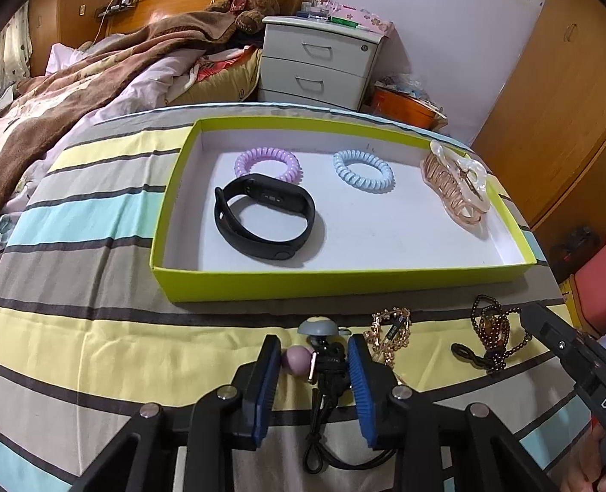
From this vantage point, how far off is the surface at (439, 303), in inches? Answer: 6.2 inches
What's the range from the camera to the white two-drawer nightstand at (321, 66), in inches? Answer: 30.0 inches
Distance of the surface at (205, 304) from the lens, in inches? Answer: 5.3 inches
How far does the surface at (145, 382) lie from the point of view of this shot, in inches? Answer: 4.0 inches
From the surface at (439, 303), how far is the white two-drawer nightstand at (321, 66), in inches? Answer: 35.6 inches
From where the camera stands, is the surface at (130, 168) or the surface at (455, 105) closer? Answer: The surface at (130, 168)
